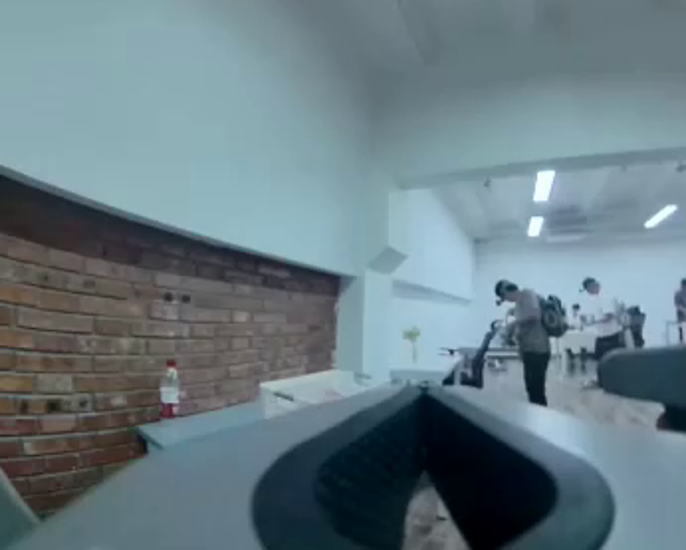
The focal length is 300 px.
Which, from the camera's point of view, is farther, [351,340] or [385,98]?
[385,98]

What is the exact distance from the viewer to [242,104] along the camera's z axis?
1.15m

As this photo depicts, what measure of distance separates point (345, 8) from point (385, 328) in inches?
89.33

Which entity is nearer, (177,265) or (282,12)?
(177,265)

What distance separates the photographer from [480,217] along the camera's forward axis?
204.34 inches

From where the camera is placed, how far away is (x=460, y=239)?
5199 millimetres

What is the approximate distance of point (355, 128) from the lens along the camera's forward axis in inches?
78.01

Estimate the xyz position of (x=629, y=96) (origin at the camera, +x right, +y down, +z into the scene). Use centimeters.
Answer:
(181.5, -115.6, 115.8)

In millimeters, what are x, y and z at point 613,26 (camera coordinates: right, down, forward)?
(1934, -1869, 1179)

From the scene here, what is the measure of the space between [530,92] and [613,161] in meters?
0.75

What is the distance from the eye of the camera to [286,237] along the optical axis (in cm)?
142.6

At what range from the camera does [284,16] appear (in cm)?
128.3

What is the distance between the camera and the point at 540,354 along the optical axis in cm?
234.5

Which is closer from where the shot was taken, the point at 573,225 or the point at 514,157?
the point at 514,157

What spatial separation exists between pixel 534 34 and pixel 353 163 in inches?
69.30

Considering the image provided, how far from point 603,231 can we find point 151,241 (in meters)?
6.87

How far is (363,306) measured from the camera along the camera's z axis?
194.1cm

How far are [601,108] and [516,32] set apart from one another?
93.8 cm

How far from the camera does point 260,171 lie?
4.188 ft

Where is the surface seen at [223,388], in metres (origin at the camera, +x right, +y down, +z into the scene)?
(-0.514, 0.476, 1.254)

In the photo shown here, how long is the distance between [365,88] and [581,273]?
17.973 ft
